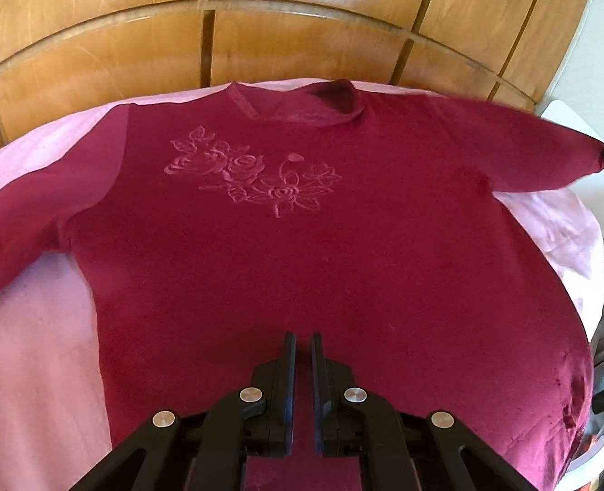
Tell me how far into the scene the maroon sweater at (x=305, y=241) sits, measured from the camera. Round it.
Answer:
18 cm.
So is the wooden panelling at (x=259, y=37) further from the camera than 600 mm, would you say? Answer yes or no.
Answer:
No.
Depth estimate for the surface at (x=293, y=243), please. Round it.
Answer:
The surface at (x=293, y=243) sits about 17 cm away.
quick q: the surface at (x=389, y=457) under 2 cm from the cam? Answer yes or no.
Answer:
No.
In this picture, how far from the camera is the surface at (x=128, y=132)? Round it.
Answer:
That's 20 cm.
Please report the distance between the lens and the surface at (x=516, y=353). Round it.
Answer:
Roughly 14 cm from the viewpoint.
